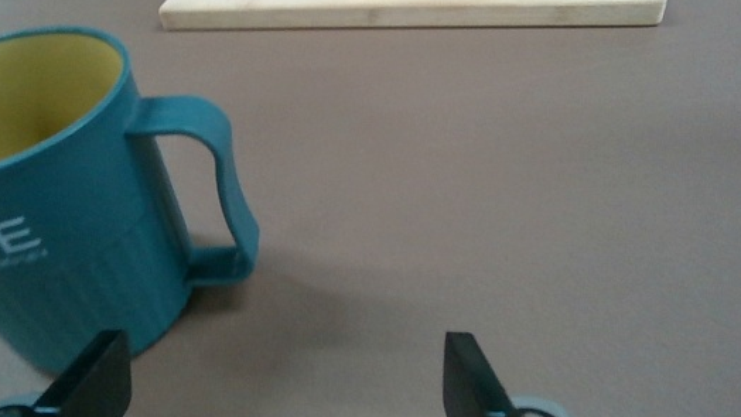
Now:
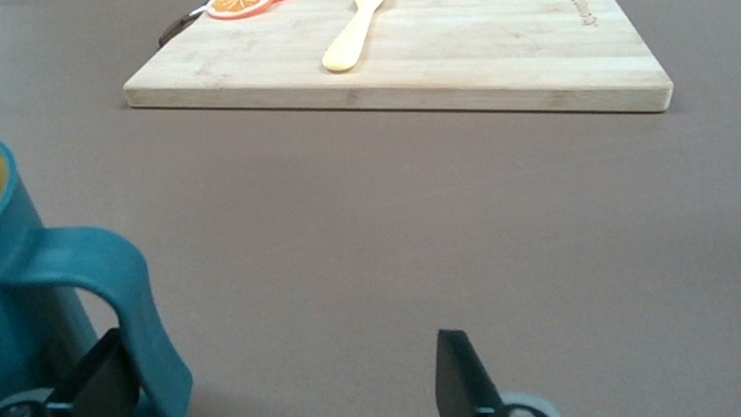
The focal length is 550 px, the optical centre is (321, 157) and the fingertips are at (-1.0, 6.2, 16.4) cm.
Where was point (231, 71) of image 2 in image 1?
out of view
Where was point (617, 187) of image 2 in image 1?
[612, 88]
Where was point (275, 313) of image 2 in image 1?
[315, 190]
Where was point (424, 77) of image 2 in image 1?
out of view
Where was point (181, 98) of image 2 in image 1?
[213, 20]
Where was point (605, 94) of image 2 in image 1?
[605, 9]
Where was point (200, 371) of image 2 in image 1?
[261, 229]
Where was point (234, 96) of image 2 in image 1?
[262, 17]
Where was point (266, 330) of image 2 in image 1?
[309, 202]
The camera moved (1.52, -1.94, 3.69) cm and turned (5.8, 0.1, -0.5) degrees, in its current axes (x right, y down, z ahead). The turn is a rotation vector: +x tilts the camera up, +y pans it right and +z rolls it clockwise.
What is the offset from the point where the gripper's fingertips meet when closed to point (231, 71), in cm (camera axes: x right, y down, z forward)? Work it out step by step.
Same point in image 1: out of view, so can't triangulate
Depth: about 36.3 cm
Right of the camera = (x - centre x) * depth / focal length = (231 - 321) * 36.3 / 550 = -5.9 cm
Down from the camera = (y - centre y) * depth / focal length = (71 - 157) * 36.3 / 550 = -5.7 cm
From the fingertips = (right, down, depth) - fingertips = (-5.9, -5.7, 36.3) - (-1.0, 6.2, 16.4) = (-4.9, -11.9, 19.9) cm
If I closed now, would that point be between the fingertips? no
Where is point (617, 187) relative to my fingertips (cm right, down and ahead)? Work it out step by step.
Same point in image 1: (612, 88)
Lens distortion: small
Corrected for the turn = (612, 88) rotated by (-5.8, -0.1, 0.5) degrees = (609, 147)
Disparity in y = 147 - 187 = -40 px
Pixels from centre = 147 - 157 = -10 px
Depth = (focal length * move down - pixels from centre * move ahead) / disparity = (550 * (-1.94) - (-10) * 3.69) / (-40) = (-1067 - (-36.9)) / (-40) = -1030.1 / (-40) = 25.8 cm
Right of the camera = (x - centre x) * depth / focal length = (617 - 321) * 25.8 / 550 = 13.9 cm
Down from the camera = (y - centre y) * depth / focal length = (187 - 157) * 25.8 / 550 = 1.4 cm
From the fingertips = (right, down, depth) - fingertips = (13.9, 1.4, 25.8) - (-1.0, 6.2, 16.4) = (14.9, -4.8, 9.4) cm
If I closed now, would that point be between the fingertips? no
